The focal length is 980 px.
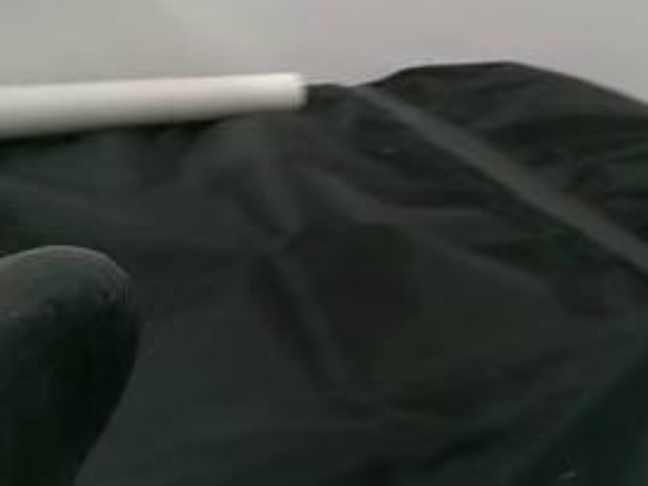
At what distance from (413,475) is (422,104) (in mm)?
374

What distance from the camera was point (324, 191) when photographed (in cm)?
42.8

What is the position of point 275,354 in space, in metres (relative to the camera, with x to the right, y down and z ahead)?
(-0.014, 0.033, 0.292)

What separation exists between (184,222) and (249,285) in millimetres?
73

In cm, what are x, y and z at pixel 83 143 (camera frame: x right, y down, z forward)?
(-13.6, -5.7, 54.4)

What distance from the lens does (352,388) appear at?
271mm

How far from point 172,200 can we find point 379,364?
0.581 ft

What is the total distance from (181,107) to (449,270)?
0.938 feet

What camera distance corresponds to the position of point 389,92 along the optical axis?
62.4cm

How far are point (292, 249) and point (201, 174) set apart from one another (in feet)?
0.386

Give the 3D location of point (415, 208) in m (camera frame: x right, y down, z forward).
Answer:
(0.038, -0.015, 0.401)

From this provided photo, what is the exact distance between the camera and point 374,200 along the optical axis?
1.345ft

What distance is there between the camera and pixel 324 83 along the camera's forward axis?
26.32 inches

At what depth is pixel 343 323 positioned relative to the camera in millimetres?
307

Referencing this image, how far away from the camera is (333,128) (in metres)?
0.542

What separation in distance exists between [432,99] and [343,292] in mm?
289

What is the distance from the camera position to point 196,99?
58.3 centimetres

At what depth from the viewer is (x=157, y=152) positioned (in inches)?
20.49
